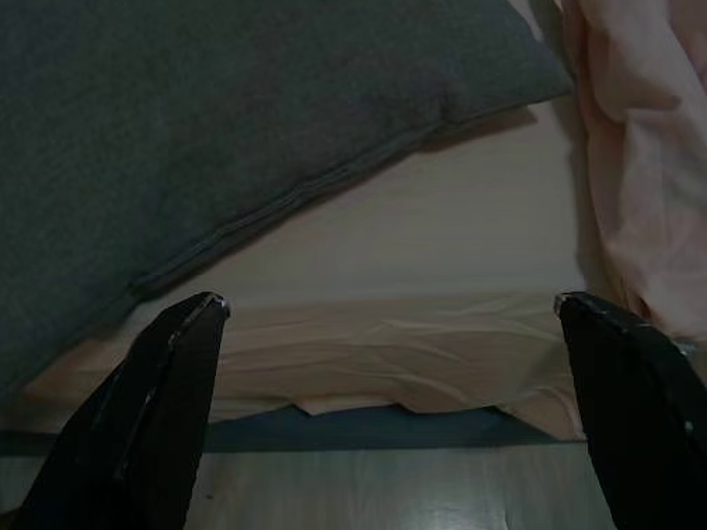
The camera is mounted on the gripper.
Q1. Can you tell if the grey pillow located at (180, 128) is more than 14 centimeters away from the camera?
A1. Yes

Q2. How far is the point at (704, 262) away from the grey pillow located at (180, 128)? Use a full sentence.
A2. The direct distance between the point at (704, 262) and the grey pillow located at (180, 128) works out to 29.6 centimeters.

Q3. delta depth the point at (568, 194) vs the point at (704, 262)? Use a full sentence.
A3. The point at (568, 194) is more remote from the camera than the point at (704, 262) by 7.9 centimeters.

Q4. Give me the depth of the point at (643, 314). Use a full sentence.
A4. The point at (643, 314) lies at roughly 30.5 centimeters from the camera.

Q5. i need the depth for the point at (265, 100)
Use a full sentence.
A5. In this image, the depth of the point at (265, 100) is roughly 31.7 centimeters.

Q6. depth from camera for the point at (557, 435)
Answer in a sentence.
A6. The distance between the camera and the point at (557, 435) comes out to 54.4 centimeters.

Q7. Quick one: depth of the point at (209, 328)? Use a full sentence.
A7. Along the camera's viewing axis, the point at (209, 328) is 10.3 centimeters out.

